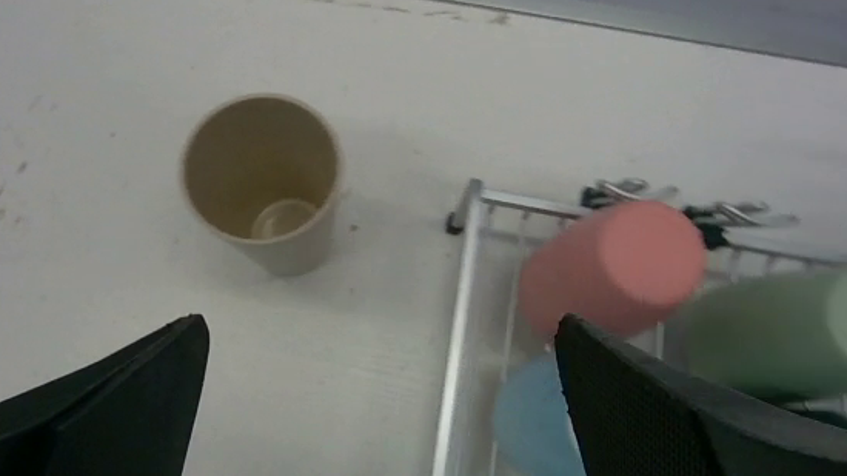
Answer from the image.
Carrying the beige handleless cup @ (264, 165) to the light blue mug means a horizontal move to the right in the frame.
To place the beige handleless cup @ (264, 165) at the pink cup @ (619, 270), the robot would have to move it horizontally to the right in the image.
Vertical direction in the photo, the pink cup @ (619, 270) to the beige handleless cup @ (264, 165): up.
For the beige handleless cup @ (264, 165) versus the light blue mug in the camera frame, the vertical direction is up.
